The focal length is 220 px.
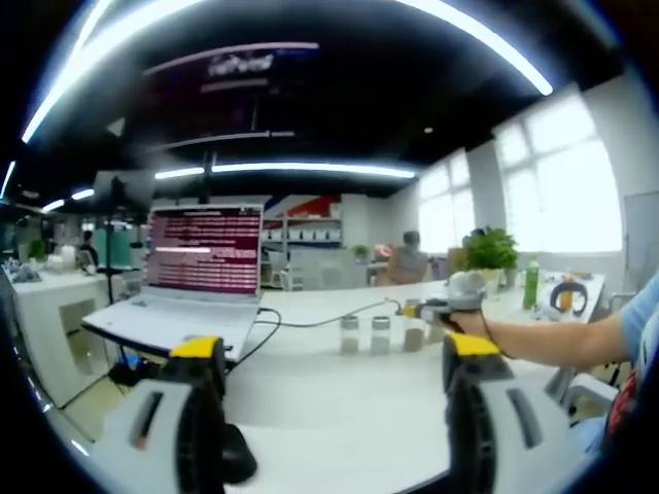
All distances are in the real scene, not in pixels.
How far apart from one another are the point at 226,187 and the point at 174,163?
2.005 metres

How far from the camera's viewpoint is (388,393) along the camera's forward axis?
0.301 meters

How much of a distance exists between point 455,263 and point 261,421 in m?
1.255

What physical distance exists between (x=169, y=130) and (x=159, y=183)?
5.436 m

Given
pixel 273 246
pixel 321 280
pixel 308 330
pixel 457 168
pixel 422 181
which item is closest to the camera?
pixel 308 330

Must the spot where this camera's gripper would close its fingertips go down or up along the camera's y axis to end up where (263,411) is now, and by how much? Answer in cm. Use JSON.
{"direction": "down", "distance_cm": 21.0}

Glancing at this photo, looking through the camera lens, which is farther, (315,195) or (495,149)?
(315,195)

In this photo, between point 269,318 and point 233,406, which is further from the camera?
point 269,318

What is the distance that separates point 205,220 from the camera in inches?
18.87

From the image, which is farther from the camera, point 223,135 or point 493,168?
point 493,168

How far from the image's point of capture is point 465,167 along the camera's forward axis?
2.953 metres

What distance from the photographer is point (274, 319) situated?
0.726 meters

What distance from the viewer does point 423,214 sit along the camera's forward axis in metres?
4.359

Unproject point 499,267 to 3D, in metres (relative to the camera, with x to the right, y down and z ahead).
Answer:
(0.920, 0.129, 0.941)

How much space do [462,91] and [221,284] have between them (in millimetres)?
2907

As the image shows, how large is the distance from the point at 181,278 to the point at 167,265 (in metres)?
0.060

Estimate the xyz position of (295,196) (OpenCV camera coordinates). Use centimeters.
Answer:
(-109.1, -128.7, 559.1)

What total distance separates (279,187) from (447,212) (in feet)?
13.722

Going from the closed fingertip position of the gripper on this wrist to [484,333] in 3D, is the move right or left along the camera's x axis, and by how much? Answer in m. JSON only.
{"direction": "right", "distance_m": 0.282}

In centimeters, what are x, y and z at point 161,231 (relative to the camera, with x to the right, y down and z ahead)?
(-47.7, -3.5, 44.3)

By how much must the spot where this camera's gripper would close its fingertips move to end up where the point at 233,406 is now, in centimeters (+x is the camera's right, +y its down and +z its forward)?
(-16.2, 21.0, 11.7)

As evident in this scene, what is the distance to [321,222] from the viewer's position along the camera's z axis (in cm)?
553.8

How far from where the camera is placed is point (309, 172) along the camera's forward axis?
505.2 centimetres

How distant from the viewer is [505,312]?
60.6cm

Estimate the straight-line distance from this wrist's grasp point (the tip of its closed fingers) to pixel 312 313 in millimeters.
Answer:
745

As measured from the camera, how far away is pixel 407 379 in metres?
0.340

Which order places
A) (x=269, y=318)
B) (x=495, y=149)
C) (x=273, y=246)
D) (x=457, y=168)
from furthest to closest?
1. (x=273, y=246)
2. (x=457, y=168)
3. (x=495, y=149)
4. (x=269, y=318)
